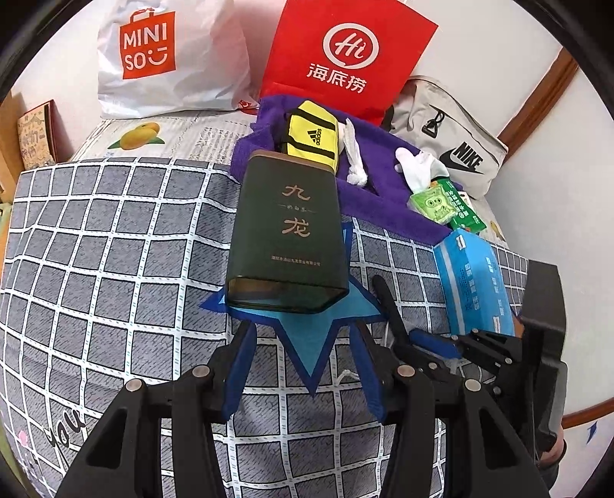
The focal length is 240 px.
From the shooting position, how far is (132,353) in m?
0.13

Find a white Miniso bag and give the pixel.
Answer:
[165, 58]

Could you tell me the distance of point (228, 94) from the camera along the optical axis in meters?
0.27

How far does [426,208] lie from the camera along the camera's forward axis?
10.98 inches

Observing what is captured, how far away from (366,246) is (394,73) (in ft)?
1.00

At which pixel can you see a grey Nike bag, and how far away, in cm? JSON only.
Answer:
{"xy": [453, 142], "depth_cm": 35.0}

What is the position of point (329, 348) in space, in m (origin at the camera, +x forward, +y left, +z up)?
(0.187, -0.021, -0.069)

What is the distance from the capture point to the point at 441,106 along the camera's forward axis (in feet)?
1.04

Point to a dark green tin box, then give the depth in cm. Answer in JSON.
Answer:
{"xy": [288, 234], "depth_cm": 15.1}

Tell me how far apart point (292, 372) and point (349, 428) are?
7.0 cm

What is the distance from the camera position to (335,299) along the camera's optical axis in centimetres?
17.0

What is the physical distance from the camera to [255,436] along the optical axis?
13.5 cm

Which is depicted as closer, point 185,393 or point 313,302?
point 185,393

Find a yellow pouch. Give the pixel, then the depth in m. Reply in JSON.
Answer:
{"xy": [313, 138], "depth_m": 0.249}

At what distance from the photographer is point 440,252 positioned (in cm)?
27.8

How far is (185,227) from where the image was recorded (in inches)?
7.25

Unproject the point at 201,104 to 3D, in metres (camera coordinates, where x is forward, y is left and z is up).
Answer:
(0.255, 0.145, 0.233)

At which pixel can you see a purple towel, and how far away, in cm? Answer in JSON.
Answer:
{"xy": [384, 203], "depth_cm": 24.1}

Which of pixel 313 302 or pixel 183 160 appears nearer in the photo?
pixel 313 302

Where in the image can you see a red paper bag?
[345,58]

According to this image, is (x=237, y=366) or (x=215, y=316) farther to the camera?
(x=215, y=316)

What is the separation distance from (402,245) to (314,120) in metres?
0.19

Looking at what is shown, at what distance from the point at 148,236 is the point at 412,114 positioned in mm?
473
